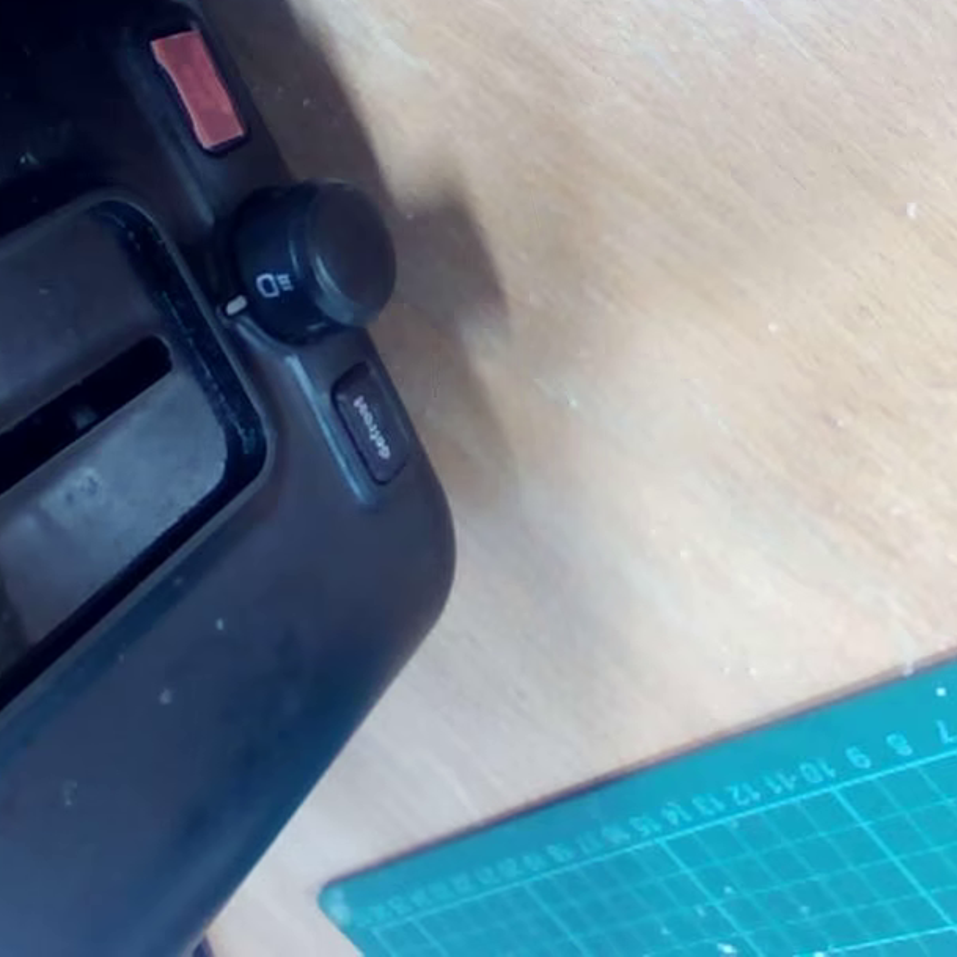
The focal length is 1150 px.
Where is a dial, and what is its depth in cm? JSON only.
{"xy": [311, 263], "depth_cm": 25.1}
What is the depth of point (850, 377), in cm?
29.4
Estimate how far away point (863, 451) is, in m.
0.303
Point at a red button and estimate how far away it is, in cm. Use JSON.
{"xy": [200, 90], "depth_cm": 26.1}
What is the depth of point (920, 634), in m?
0.322
